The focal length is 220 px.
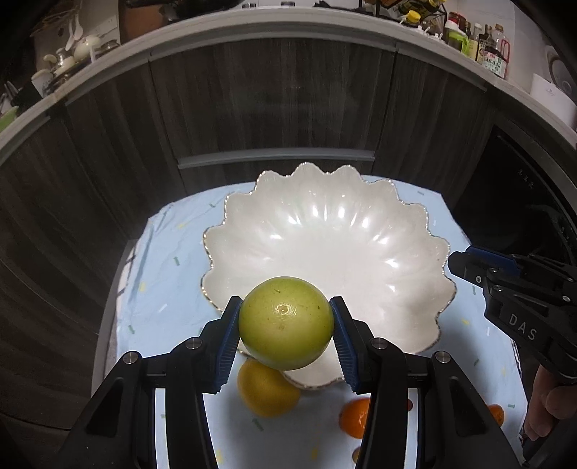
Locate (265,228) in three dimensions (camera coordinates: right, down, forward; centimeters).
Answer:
(-2.8, -2.3, 29.6)

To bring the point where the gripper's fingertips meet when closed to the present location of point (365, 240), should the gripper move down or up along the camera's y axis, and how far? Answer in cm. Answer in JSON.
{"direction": "up", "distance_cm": 4.2}

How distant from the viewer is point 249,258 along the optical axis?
271 millimetres

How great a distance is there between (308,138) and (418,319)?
0.507m

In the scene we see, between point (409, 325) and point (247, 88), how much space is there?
0.549 m

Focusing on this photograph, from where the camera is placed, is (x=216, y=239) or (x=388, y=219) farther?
(x=388, y=219)

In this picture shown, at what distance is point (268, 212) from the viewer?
297 mm

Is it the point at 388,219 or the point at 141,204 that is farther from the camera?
the point at 141,204

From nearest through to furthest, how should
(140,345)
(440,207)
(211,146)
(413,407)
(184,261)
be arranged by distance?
(413,407) < (140,345) < (184,261) < (440,207) < (211,146)

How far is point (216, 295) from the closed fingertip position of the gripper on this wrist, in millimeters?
95

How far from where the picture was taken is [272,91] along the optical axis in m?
0.431

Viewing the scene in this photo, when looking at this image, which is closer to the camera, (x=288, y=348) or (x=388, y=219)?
(x=288, y=348)

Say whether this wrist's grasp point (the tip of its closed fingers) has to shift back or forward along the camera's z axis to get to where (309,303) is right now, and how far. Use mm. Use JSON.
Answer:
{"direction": "back", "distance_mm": 38}

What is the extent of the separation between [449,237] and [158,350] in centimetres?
45.9

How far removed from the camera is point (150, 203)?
66.9 centimetres

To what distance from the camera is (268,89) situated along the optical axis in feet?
1.398

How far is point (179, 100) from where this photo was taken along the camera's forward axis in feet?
1.360

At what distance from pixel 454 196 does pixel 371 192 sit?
2.141 ft

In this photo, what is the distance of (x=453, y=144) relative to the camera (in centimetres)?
51.3

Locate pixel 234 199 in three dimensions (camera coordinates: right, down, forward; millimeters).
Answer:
(-65, -57, 266)

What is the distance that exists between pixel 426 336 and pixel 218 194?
368 mm

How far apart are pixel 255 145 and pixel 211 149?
4.84 inches

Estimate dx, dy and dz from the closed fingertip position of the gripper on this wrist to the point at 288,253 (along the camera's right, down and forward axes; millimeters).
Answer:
(3, -25, 161)

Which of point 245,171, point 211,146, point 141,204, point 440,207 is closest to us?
point 440,207

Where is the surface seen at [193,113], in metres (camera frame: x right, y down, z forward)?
(-0.234, -0.332, 0.453)

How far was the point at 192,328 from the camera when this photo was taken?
22.8 centimetres

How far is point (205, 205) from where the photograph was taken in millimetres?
353
